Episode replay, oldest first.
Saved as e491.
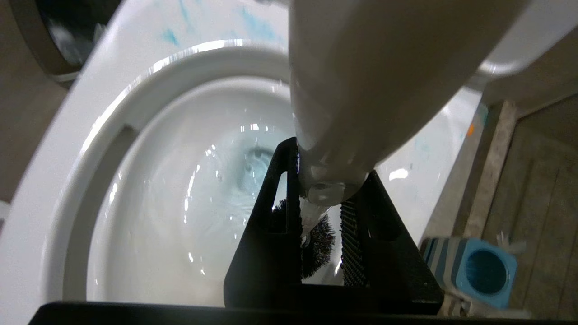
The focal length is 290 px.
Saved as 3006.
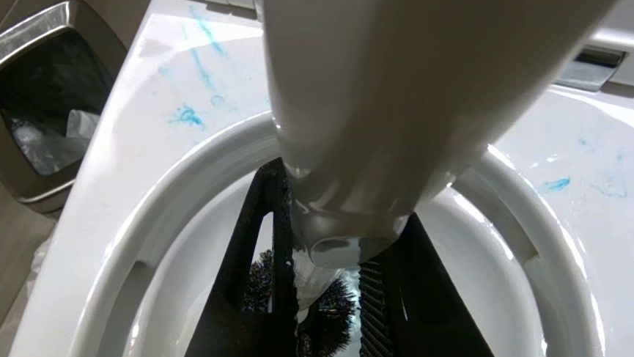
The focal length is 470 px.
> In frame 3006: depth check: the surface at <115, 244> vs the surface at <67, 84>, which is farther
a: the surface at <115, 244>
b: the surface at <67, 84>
b
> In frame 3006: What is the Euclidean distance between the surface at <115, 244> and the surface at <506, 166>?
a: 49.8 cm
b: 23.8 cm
b
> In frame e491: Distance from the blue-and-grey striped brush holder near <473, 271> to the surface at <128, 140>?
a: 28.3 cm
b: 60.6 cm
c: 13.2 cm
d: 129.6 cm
b
